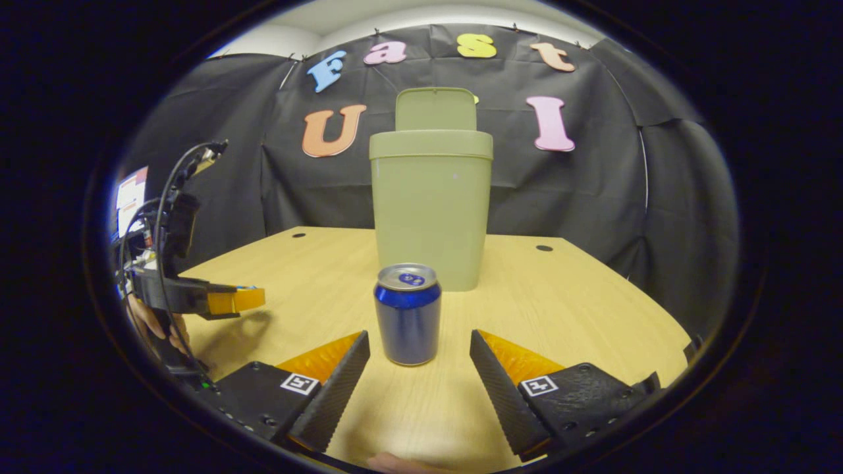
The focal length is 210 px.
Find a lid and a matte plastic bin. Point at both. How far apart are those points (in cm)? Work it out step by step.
Lid: at (405, 277), depth ≈ 19.4 cm
Matte plastic bin: at (431, 157), depth ≈ 29.2 cm
Gap across the image ≈ 18.7 cm
Depth gap = 29.2 - 19.4 = 9.8 cm
Total distance = √(gap across the image² + depth gap²) = √(18.7² + 9.8²) = 21.1 cm
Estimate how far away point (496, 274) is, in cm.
43.5
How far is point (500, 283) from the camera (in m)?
0.393
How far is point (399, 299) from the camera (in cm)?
17.3
